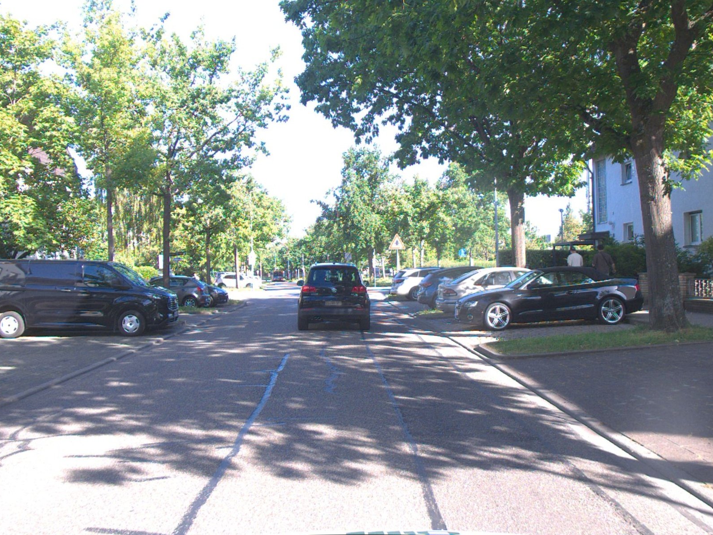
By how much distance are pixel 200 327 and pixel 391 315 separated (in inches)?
241

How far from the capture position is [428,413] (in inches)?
307

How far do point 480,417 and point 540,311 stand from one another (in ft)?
32.8

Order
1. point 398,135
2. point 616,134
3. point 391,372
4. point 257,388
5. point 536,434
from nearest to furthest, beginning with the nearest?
point 536,434, point 257,388, point 391,372, point 616,134, point 398,135

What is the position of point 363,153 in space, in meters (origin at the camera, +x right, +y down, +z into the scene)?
(0.64, -9.59, 63.64)

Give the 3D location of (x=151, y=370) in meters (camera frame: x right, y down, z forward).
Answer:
(-3.46, 1.66, 12.19)

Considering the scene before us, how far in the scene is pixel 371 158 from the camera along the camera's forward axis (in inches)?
2472

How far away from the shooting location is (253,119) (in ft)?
94.0

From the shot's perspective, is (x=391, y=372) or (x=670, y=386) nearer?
(x=670, y=386)

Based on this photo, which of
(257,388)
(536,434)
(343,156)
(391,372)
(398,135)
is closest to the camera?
(536,434)

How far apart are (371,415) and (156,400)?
10.0ft

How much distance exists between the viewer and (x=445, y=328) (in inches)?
728

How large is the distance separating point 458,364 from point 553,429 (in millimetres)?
4587

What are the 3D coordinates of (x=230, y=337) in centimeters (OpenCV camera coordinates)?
(-306, 161, 1747)

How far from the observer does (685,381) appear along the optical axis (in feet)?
28.9

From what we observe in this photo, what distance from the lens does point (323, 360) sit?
39.8ft

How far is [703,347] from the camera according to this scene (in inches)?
453

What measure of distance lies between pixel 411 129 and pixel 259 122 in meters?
8.30

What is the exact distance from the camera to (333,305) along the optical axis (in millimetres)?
17255

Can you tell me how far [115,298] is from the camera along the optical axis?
61.8 feet

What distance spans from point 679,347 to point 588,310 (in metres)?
5.59

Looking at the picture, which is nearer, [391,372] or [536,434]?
[536,434]

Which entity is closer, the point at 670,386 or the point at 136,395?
the point at 670,386
